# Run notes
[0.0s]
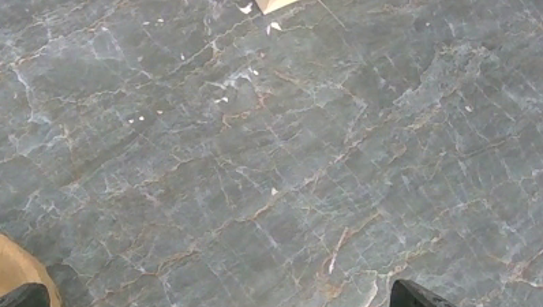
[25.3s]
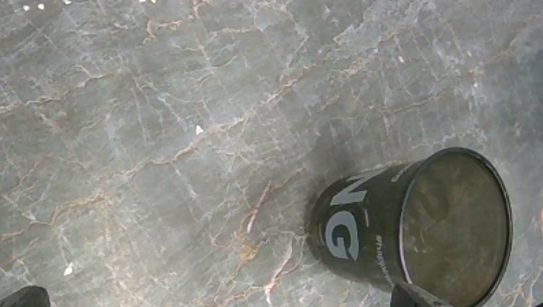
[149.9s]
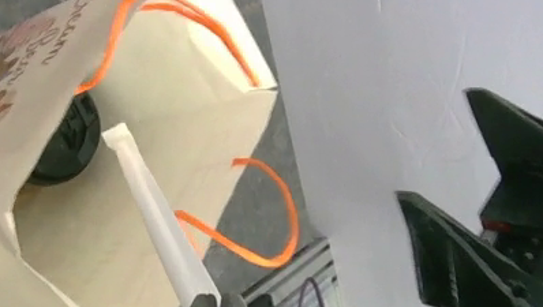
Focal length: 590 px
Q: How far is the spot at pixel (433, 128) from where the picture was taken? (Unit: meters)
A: 0.892 m
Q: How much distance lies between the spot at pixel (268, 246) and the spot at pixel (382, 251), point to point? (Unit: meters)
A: 0.212 m
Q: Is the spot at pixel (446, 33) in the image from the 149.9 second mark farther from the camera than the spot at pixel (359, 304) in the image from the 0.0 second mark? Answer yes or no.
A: yes
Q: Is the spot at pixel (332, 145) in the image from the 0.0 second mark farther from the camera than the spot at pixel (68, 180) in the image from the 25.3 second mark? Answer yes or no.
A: yes
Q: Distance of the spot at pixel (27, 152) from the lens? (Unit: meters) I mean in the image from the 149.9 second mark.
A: 0.255 m
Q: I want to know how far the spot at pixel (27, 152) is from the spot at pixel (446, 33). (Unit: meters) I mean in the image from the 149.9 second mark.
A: 0.712 m
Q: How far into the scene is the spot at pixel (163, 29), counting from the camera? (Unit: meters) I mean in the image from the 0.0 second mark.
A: 0.432 m
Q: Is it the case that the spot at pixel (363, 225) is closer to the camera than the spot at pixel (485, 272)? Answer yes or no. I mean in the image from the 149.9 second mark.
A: no
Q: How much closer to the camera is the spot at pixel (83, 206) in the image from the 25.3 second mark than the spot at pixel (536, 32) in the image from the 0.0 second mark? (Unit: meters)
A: 0.210 m
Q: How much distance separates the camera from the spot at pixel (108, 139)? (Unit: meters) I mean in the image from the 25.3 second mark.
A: 0.307 m
